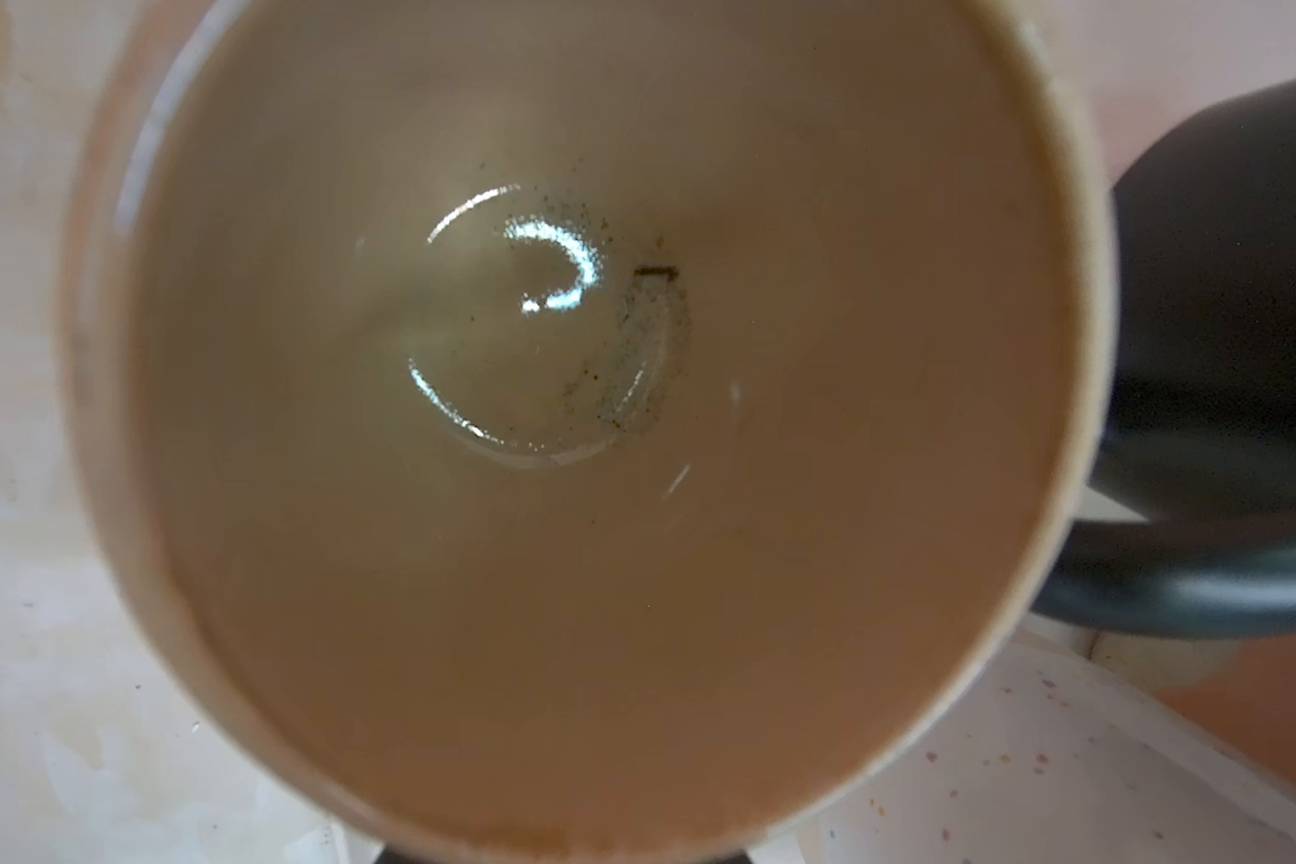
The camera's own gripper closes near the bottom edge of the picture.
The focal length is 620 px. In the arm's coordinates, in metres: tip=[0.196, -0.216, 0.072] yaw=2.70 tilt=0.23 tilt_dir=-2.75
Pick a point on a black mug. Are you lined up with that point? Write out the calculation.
Black mug: at (1283, 403)
Spot straight below the gripper: (559, 821)
Gap right in the picture ≈ 0.101 m
Gap up in the picture ≈ 0.059 m
Picture right, in the arm's axes = (cos(yaw), sin(yaw)) = (cos(2.70), sin(2.70)) = (-0.904, 0.427)
Picture up, in the arm's axes = (-sin(yaw), cos(yaw)) = (-0.427, -0.904)
Move = gap right × picture right + gap up × picture up = 0.101 × (-0.904, 0.427) + 0.059 × (-0.427, -0.904) = (-0.116, -0.010) m
New position = tip + move = (0.196, -0.216) + (-0.116, -0.010) = (0.080, -0.226) m
Distance to move = √((-0.116)² + (-0.010)²) = 0.116 m
Lined up (within 0.02 m)? 0.116 ≥ 0.02, so no
